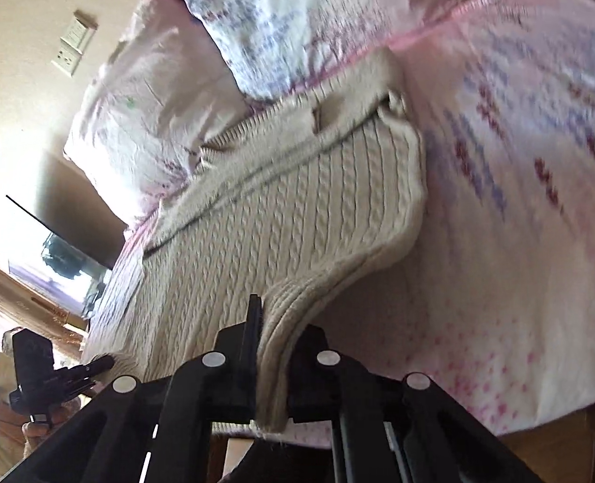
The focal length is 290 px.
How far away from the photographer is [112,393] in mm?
58

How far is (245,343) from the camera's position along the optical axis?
87 millimetres

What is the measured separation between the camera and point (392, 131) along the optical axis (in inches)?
9.10

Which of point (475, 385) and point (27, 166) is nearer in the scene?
point (475, 385)

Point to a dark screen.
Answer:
(62, 256)

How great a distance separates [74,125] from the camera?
20.00 inches

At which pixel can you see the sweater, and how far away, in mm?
[295,206], 277 mm

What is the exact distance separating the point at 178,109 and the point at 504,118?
50.9cm

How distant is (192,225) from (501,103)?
427 millimetres

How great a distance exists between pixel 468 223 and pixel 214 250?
0.891 ft

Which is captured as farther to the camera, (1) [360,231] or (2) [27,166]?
(2) [27,166]

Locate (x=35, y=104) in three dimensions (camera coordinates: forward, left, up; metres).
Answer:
(0.543, 0.804, 0.423)

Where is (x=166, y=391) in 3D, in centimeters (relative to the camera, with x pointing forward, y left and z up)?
(6.3, 3.3, -4.0)

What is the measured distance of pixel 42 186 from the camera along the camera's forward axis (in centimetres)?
82.9

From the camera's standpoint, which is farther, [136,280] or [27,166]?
[27,166]

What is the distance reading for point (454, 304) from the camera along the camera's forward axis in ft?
0.460

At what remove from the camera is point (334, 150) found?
0.281 m

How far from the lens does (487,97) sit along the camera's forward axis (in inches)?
7.38

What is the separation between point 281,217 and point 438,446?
0.249 metres
